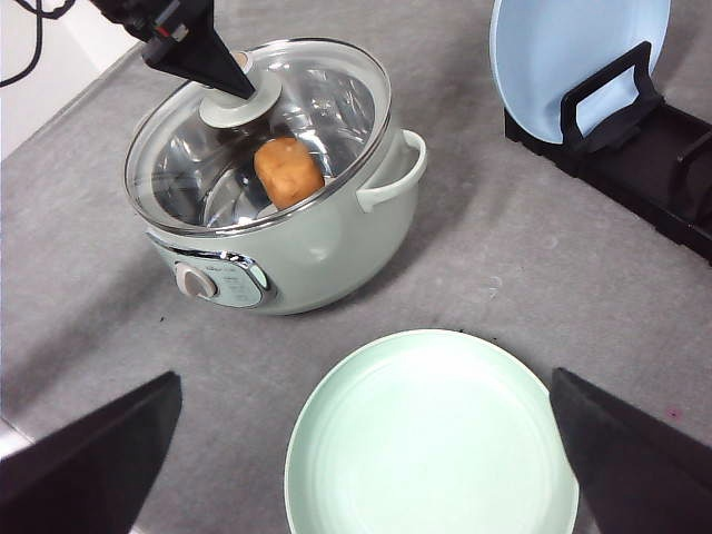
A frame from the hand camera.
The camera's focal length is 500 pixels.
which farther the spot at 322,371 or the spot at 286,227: spot at 322,371
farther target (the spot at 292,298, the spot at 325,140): spot at 325,140
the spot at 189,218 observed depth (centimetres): 46
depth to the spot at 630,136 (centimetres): 48
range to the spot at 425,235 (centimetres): 49
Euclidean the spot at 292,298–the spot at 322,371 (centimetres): 7
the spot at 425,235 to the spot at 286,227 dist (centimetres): 17
